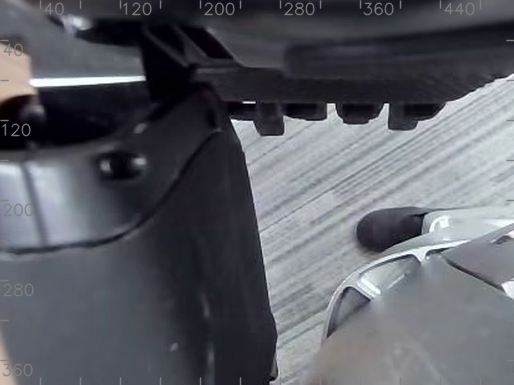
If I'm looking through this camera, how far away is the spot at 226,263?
About 2.6 inches.
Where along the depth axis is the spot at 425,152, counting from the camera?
About 21.1 inches.
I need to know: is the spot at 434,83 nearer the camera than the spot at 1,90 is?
Yes.
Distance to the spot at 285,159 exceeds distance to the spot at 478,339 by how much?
About 22.1 inches.
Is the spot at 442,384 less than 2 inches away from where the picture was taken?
No.
